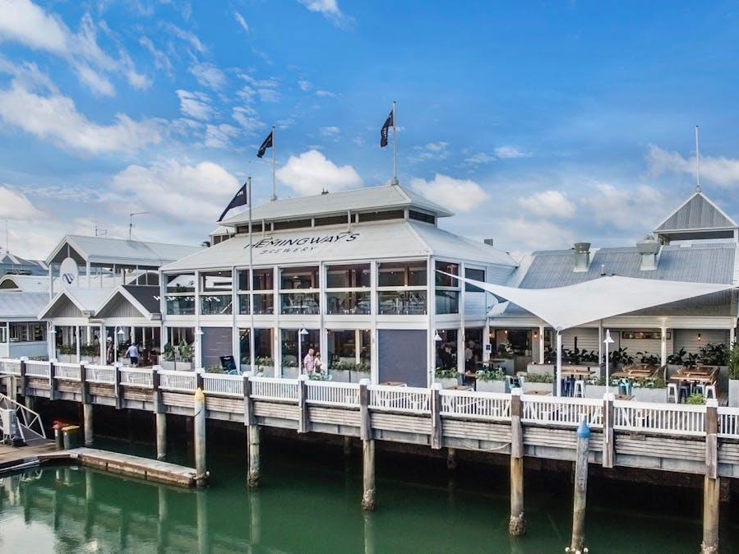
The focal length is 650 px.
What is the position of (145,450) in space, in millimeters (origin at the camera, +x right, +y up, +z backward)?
(-8777, -6814, -25924)

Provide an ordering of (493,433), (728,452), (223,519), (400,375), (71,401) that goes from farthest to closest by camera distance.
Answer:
(71,401) → (400,375) → (223,519) → (493,433) → (728,452)

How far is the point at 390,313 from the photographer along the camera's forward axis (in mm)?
23659

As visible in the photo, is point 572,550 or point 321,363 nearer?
point 572,550

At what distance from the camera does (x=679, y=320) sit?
2212 cm

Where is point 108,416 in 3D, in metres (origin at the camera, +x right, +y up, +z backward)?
(-12.14, -6.51, -30.94)

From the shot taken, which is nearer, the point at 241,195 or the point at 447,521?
the point at 447,521

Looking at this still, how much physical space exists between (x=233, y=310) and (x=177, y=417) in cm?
525

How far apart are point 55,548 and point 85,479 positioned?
5352 mm

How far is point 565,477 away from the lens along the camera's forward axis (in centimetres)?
1957

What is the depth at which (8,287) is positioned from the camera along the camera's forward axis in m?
41.9

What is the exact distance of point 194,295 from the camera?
2906 centimetres

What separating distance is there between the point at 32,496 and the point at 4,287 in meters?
24.5

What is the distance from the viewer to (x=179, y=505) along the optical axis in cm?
1984

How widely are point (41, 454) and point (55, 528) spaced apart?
585 centimetres

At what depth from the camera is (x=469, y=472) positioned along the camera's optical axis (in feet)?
69.0

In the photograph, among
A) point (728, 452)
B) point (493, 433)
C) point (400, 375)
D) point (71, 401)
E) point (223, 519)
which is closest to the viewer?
point (728, 452)

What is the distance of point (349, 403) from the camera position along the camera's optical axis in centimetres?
1806

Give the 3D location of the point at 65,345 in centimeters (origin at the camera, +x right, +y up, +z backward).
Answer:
(-1571, -356, -3439)

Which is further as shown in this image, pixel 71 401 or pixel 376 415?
pixel 71 401

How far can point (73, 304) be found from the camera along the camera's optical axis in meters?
33.4

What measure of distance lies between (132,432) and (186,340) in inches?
204

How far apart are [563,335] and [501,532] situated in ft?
35.5
